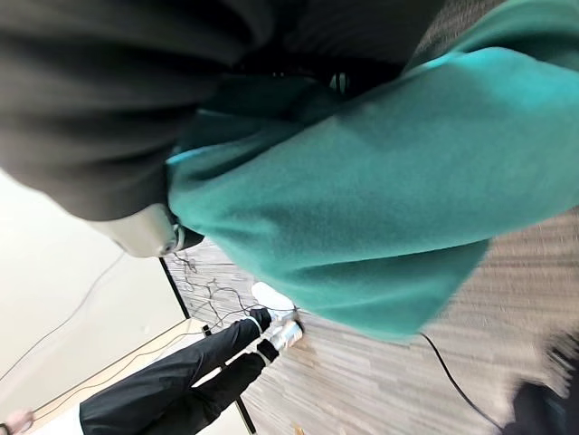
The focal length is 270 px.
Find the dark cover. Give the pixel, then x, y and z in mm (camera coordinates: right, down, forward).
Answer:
(109, 109), at (-44, -30, 69)

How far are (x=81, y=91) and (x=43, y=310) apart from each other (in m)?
2.311

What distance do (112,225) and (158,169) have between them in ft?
0.139

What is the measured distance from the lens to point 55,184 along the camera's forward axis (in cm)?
9.3

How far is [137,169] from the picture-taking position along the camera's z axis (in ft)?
0.325

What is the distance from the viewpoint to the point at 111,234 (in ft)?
0.467

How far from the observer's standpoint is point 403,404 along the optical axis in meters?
1.068

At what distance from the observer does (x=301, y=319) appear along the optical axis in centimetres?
135.4

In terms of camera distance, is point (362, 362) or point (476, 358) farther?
point (362, 362)

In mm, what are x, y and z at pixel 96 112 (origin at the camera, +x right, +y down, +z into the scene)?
(-47, -29, 69)

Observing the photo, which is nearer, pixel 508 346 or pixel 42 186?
pixel 42 186

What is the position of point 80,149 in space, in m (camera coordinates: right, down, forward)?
(-0.057, -0.022, 0.077)

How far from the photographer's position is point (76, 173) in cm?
8.9

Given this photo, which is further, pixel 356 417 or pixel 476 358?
pixel 356 417

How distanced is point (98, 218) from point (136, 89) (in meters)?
0.075

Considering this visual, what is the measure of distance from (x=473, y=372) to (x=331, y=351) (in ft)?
1.888

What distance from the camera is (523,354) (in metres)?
0.728

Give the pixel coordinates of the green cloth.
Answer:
[379,191]

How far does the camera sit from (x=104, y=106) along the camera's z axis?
2.68 inches
